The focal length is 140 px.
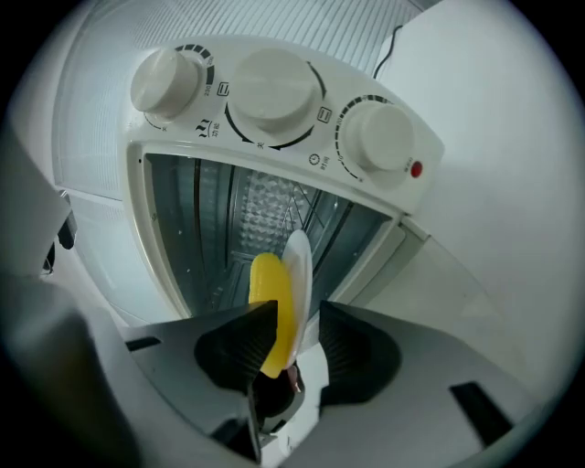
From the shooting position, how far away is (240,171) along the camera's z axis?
292 millimetres

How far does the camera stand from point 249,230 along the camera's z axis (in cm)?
38.9

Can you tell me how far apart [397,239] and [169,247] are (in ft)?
0.80

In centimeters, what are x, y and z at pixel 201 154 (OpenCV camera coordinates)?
(-5.5, -4.8, 6.7)

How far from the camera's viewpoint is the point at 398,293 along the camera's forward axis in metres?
0.12

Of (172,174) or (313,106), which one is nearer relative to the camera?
(313,106)

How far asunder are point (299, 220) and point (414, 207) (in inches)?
11.47

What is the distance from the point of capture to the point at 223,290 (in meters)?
0.32

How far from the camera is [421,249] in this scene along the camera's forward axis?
4.00 inches

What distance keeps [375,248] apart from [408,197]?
5.9cm

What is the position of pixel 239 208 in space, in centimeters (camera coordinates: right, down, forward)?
(-14.6, -6.6, 35.0)

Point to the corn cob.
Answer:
[271,278]

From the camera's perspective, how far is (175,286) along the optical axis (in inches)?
5.71

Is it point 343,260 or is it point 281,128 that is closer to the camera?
point 281,128

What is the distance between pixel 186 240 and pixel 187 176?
88mm

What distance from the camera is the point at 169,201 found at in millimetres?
114

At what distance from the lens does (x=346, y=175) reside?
0.08 meters

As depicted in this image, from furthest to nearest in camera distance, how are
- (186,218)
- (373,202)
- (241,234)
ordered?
1. (241,234)
2. (186,218)
3. (373,202)
